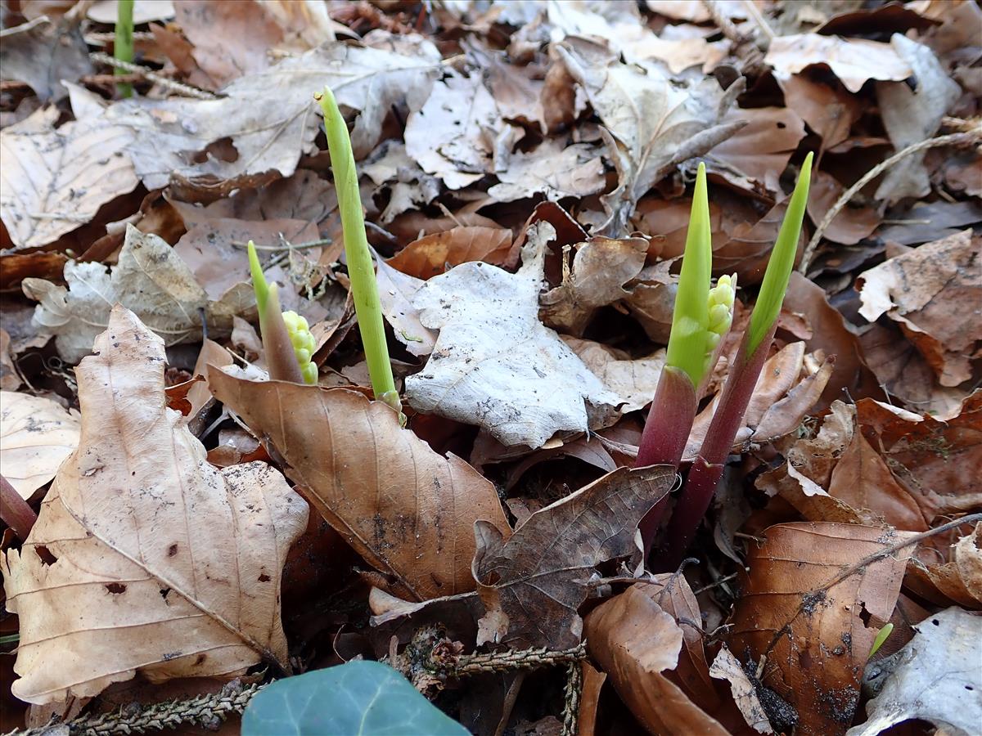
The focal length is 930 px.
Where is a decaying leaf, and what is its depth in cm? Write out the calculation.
Position in the image: (373, 480)
Edge pixels: (211, 371), (470, 556)
Size in the image = √((470 - 211)² + (556 - 371)²) = 318 px
Real size ≈ 7.1 cm
Depth = focal length × real size / size in the image = 930 × 7.1 / 318 = 20.8 cm
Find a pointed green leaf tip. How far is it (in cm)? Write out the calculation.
Position in the image: (694, 289)
Edge pixels: (692, 383), (704, 163)
Size in the image = √((704 - 692)² + (383 - 163)²) = 220 px
Real size ≈ 4.3 cm
Depth = focal length × real size / size in the image = 930 × 4.3 / 220 = 18.2 cm
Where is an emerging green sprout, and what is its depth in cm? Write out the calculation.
Position in the image: (699, 362)
Edge pixels: (664, 568), (808, 156)
Size in the image = √((808 - 664)² + (568 - 156)²) = 436 px
Real size ≈ 9.2 cm
Depth = focal length × real size / size in the image = 930 × 9.2 / 436 = 19.6 cm
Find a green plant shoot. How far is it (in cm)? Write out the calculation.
Position in the image: (358, 254)
Edge pixels: (326, 89), (397, 410)
Size in the image = √((397 - 326)² + (410 - 89)²) = 329 px
Real size ≈ 7.1 cm
Depth = focal length × real size / size in the image = 930 × 7.1 / 329 = 20.1 cm
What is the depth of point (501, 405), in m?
0.234
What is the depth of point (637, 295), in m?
0.280
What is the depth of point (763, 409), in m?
0.253
